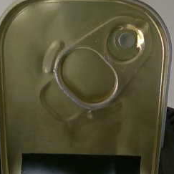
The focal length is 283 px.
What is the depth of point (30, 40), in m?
0.086
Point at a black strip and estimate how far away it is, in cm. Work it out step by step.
Pixel: (80, 167)
Edge pixels: (21, 165), (139, 169)
Span in the image = sqrt((139 - 21)^2 + (169 - 165)^2) = 118 px
Physical span: about 3.9 cm
Depth = focal length * physical span / span in the image = 283 * 3.9 / 118 = 9.4 cm
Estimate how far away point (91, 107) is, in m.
0.089
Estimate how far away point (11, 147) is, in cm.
9.1
